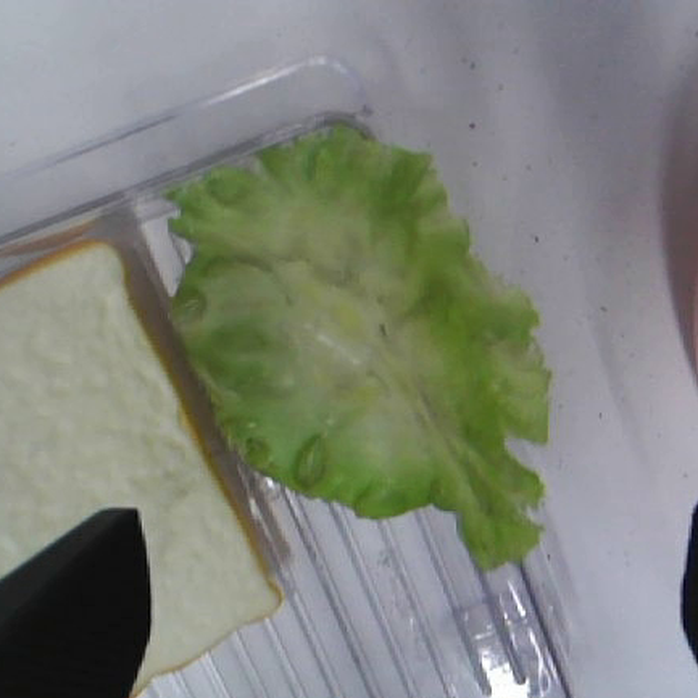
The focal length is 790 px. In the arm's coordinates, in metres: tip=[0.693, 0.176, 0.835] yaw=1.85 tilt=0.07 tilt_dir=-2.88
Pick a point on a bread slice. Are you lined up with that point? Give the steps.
Bread slice: pixel (42, 415)
Going straight down, the gripper lands at: (408, 390)
Offset right in the image ≈ -0.081 m
Offset up in the image ≈ -0.001 m
Image right, in the arm's axes = (cos(yaw), sin(yaw)) = (cos(1.85), sin(1.85)) = (-0.276, 0.961)
Image up, in the arm's axes = (-sin(yaw), cos(yaw)) = (-0.961, -0.276)
Move = offset right × image right + offset up × image up = -0.081 × (-0.276, 0.961) + (-0.001) × (-0.961, -0.276) = (0.023, -0.078) m
New position = tip + move = (0.693, 0.176) + (0.023, -0.078) = (0.716, 0.098) m
Distance to move = √(0.023² + (-0.078)²) = 0.081 m
Lined up (within 0.02 m)? 0.081 ≥ 0.02, so no
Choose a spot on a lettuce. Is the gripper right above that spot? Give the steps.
Lettuce: pixel (369, 366)
Going straight down, the gripper lands at: (408, 390)
Offset right in the image ≈ -0.010 m
Offset up in the image ≈ 0.004 m
Image right, in the arm's axes = (cos(yaw), sin(yaw)) = (cos(1.85), sin(1.85)) = (-0.276, 0.961)
Image up, in the arm's axes = (-sin(yaw), cos(yaw)) = (-0.961, -0.276)
Move = offset right × image right + offset up × image up = -0.010 × (-0.276, 0.961) + 0.004 × (-0.961, -0.276) = (-0.001, -0.011) m
New position = tip + move = (0.693, 0.176) + (-0.001, -0.011) = (0.692, 0.165) m
Distance to move = √((-0.001)² + (-0.011)²) = 0.011 m
Lined up (within 0.02 m)? 0.011 < 0.02, so yes
